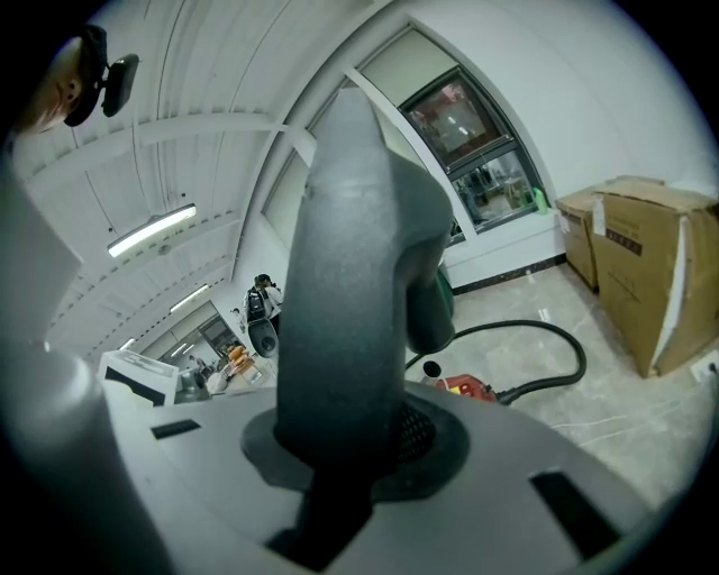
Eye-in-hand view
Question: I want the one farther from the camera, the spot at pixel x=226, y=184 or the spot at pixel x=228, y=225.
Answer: spot at pixel x=228, y=225

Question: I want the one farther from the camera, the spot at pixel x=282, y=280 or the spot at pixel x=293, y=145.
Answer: spot at pixel x=282, y=280

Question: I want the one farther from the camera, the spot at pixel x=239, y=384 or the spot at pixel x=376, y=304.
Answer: spot at pixel x=239, y=384

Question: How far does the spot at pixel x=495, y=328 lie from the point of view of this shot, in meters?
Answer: 0.97

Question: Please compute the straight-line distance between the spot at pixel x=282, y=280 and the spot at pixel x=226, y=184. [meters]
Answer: 1.87

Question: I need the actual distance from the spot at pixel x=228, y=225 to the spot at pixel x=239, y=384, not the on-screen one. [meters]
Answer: 3.55

